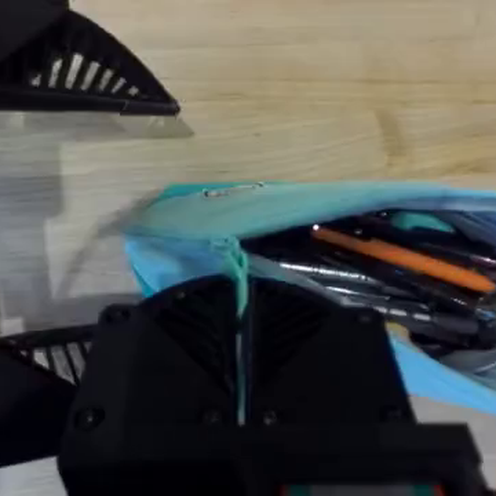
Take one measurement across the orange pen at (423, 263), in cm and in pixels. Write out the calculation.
Physical size ≈ 10.3 cm
Edge pixels: (321, 231), (494, 286)
Apparent size = √((494 − 321)² + (286 − 231)²) = 182 px
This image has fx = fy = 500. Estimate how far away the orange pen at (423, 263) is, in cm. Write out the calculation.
Depth = focal length × physical size / apparent size = 500 × 10.3 / 182 = 28.3 cm
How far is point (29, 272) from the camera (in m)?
0.300
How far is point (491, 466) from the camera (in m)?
0.315
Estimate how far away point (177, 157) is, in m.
0.312
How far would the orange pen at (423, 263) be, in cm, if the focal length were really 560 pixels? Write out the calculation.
Depth = focal length × physical size / apparent size = 560 × 10.3 / 182 = 31.7 cm
